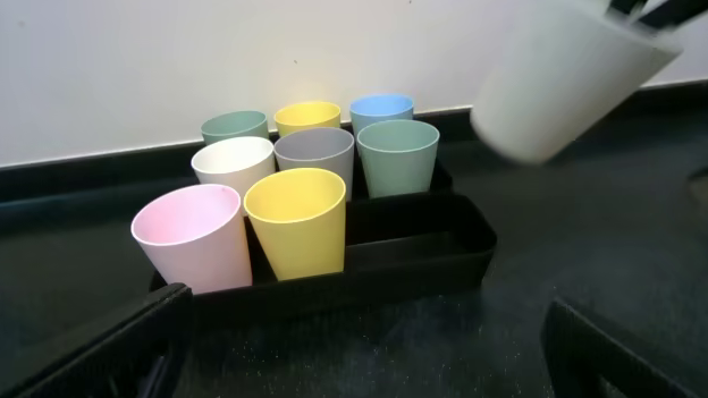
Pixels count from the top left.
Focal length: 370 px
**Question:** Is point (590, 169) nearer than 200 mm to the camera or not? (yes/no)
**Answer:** no

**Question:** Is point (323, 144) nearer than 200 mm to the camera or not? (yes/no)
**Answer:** no

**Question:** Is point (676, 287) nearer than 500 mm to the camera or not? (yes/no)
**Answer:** yes

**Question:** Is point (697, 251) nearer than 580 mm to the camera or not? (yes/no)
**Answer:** yes

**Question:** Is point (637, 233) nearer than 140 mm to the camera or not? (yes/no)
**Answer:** no

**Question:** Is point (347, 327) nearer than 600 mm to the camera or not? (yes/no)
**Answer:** yes

